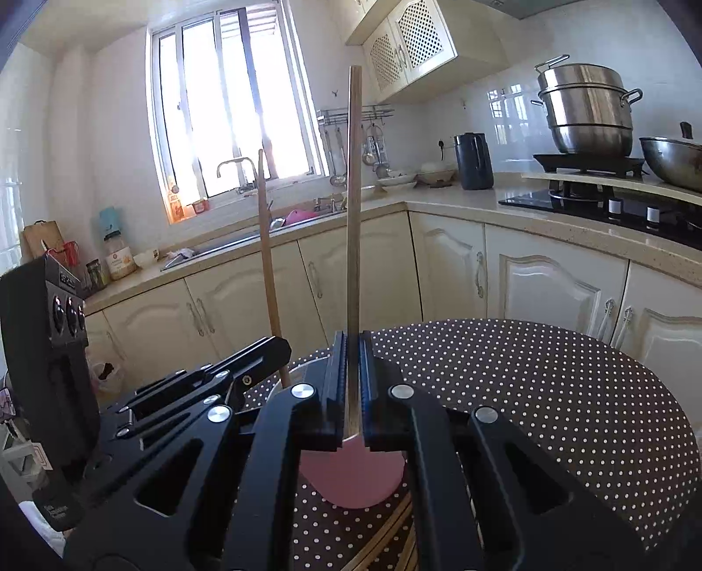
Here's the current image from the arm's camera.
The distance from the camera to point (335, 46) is 124.7 cm.
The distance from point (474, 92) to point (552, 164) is 86.1 cm.
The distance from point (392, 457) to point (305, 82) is 170.0 cm.
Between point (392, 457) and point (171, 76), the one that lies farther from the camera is point (171, 76).
